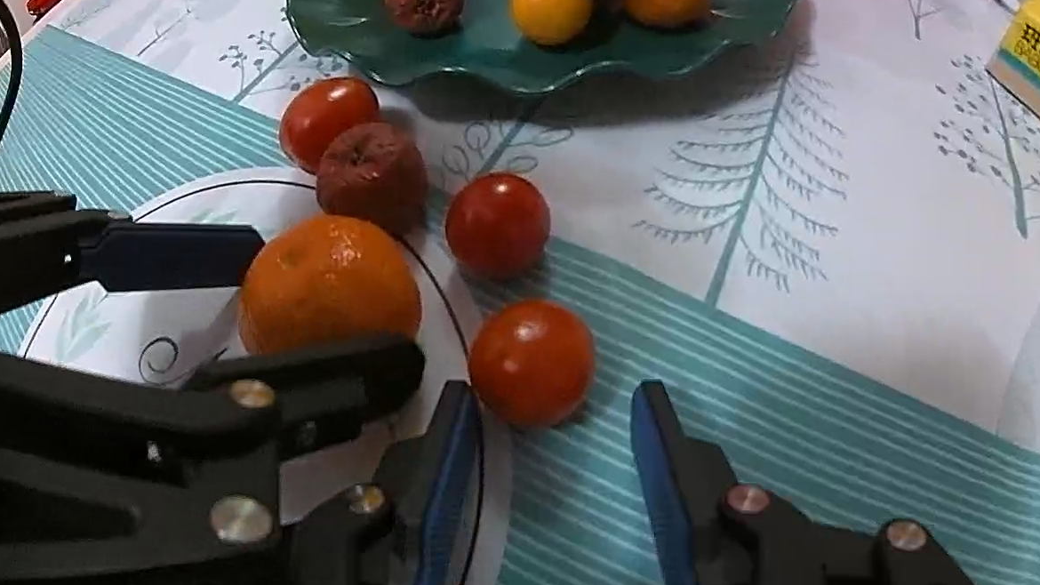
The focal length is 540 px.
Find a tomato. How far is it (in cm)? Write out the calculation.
Pixel: (533, 364)
Endpoints: (532, 299), (532, 428)
Span in the image = 428 - 299 = 129 px
True span ≈ 2.8 cm
Depth = focal length × true span / span in the image = 540 × 2.8 / 129 = 11.7 cm
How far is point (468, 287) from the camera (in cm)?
14.8
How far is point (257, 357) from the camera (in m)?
0.082
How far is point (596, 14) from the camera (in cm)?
20.7
